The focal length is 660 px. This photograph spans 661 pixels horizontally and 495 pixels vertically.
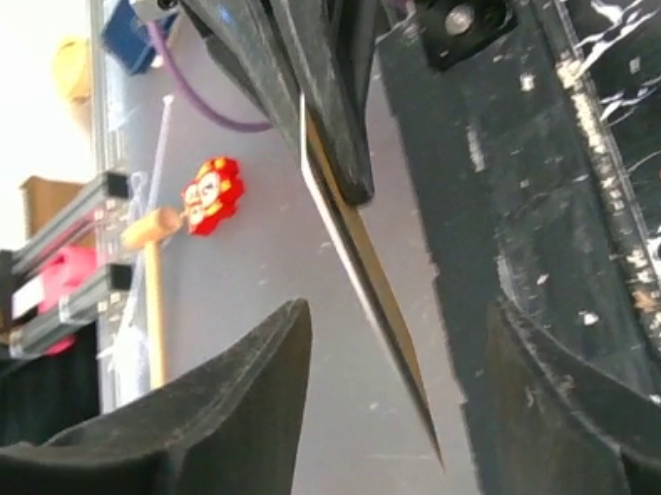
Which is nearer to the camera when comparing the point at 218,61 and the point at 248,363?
the point at 248,363

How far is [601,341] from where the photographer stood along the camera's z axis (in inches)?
13.31

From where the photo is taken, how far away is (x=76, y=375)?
0.853 m

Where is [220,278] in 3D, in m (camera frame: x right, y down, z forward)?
(-0.097, 0.027, 0.604)

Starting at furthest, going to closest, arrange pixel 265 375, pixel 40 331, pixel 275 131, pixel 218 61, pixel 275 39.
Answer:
1. pixel 40 331
2. pixel 275 131
3. pixel 218 61
4. pixel 275 39
5. pixel 265 375

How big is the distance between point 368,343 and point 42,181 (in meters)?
2.071

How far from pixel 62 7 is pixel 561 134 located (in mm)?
2786

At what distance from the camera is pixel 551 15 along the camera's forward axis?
0.380 m

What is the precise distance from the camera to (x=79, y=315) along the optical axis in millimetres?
777

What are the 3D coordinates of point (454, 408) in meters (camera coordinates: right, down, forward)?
(0.077, 0.099, 0.400)

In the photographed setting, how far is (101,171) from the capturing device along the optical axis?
2.678ft

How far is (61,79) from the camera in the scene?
2.538 m

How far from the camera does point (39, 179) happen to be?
7.428ft

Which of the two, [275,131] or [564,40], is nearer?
[564,40]

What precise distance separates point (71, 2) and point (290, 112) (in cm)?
295.9

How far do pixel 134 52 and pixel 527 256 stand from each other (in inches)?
20.64

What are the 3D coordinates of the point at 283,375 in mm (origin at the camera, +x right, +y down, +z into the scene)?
(-8, 22, 117)

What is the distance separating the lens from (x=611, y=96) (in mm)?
346

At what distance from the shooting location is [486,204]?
1.312 ft

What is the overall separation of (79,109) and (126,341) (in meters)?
2.179

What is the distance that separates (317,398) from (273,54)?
380mm

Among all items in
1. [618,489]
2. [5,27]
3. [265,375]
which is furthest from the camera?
[5,27]

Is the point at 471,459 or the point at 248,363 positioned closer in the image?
the point at 248,363
